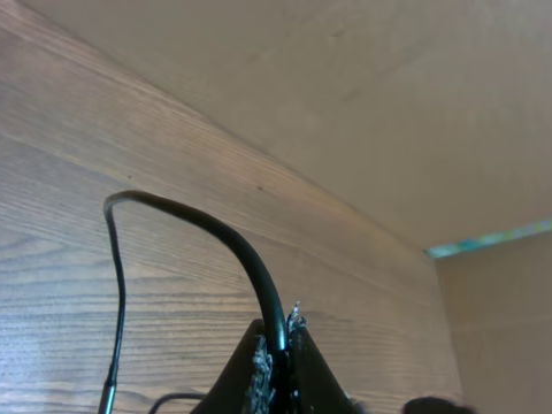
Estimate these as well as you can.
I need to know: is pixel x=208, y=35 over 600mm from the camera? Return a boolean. false
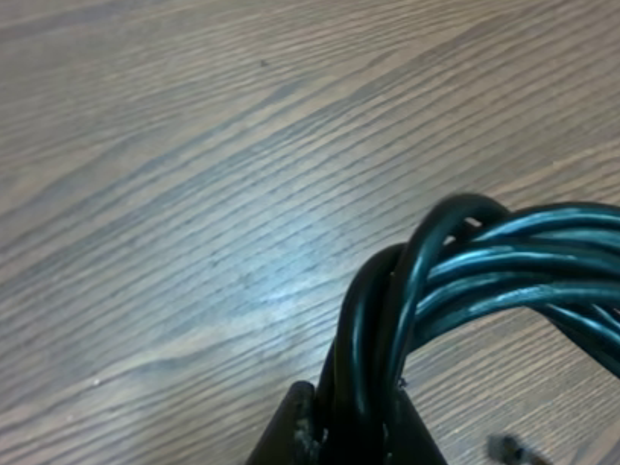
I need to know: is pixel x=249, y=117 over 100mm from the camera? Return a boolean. true
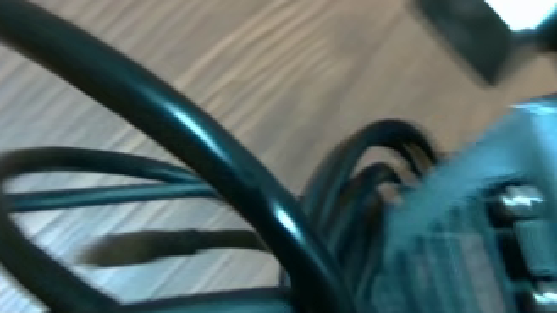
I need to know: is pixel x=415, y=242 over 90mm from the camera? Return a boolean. true
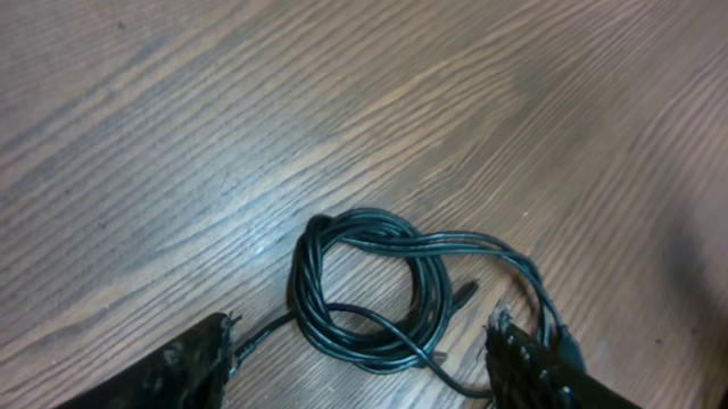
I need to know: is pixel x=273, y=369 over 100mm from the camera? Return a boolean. true
